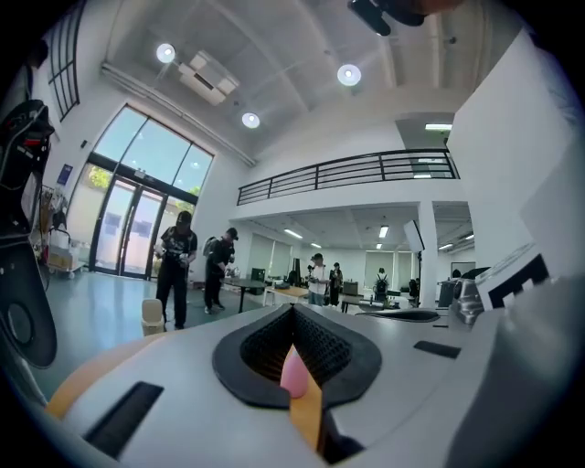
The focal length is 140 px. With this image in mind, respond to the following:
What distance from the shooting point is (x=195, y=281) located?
8.548ft

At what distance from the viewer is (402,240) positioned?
332.2 centimetres

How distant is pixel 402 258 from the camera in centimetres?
384.1

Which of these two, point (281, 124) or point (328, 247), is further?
point (328, 247)

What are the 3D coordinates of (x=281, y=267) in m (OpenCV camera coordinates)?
(-0.367, 1.115, 4.961)

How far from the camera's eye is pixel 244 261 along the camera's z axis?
3702 mm

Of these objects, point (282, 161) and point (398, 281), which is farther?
point (398, 281)

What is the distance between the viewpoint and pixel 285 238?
4.943m

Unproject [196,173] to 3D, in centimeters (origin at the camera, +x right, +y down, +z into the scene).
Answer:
(-221.6, -149.2, 267.8)

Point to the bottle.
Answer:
[295, 374]

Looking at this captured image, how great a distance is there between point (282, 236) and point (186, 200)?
318.3 cm

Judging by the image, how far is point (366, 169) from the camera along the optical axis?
1.933m

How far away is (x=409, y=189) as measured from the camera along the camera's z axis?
1469mm

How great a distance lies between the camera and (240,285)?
1.498 m

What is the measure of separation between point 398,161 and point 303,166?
172.5cm

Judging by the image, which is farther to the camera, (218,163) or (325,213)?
(218,163)

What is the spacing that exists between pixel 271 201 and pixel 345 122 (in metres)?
2.321

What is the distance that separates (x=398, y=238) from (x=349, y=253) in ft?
5.351
